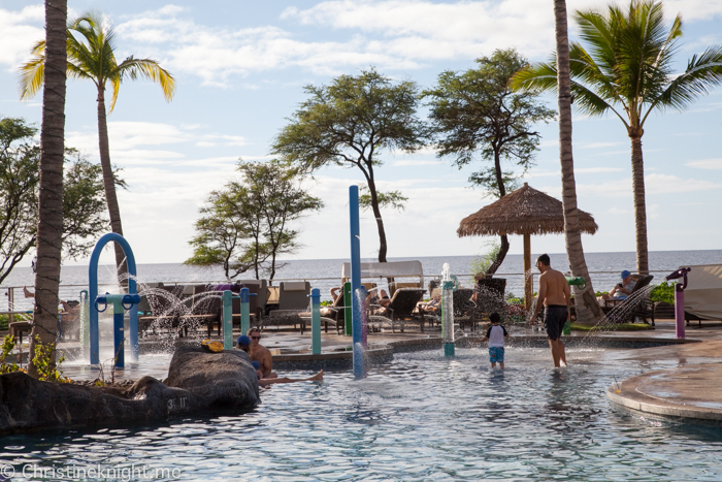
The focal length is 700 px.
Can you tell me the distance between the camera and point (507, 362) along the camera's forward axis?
11164mm

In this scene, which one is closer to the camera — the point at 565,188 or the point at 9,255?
the point at 565,188

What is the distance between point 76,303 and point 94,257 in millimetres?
6864

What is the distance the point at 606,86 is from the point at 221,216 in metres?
23.6

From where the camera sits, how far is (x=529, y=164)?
28906mm

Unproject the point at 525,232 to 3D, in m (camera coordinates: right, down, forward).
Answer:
(4.24, -0.21, 17.95)

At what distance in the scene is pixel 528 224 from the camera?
58.1 ft

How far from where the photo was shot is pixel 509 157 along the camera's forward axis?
2845cm

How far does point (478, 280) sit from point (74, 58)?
470 inches

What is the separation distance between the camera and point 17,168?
24062 mm

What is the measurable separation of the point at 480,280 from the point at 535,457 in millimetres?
10799

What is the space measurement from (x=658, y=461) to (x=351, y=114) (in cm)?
2382

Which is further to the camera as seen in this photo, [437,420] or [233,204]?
[233,204]

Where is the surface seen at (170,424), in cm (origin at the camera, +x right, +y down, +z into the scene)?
(-194, 187, 711)

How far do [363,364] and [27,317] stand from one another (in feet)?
32.8

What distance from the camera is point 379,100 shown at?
28609mm

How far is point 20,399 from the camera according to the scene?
22.0 feet

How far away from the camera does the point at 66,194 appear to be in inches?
953

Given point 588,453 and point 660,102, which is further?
point 660,102

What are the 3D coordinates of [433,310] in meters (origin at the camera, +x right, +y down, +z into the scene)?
(1.73, 1.64, 16.53)

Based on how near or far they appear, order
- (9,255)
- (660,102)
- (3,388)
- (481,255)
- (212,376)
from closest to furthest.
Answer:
(3,388) → (212,376) → (660,102) → (9,255) → (481,255)

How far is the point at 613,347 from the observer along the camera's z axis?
13.1m

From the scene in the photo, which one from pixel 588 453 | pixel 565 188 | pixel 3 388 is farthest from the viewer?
pixel 565 188
